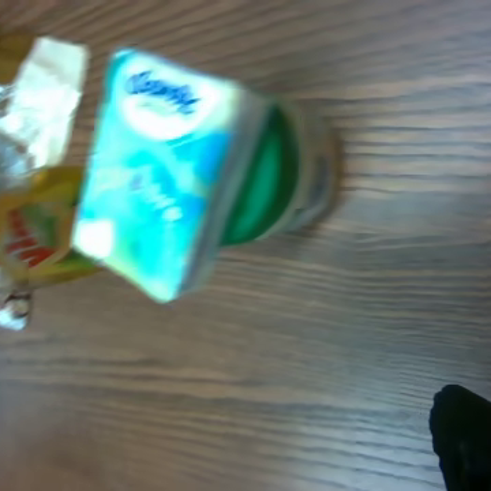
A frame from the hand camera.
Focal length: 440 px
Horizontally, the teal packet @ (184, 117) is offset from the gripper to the left.
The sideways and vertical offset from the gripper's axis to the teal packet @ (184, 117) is 1 cm left and 5 cm up.
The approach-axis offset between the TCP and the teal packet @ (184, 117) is 7 cm.
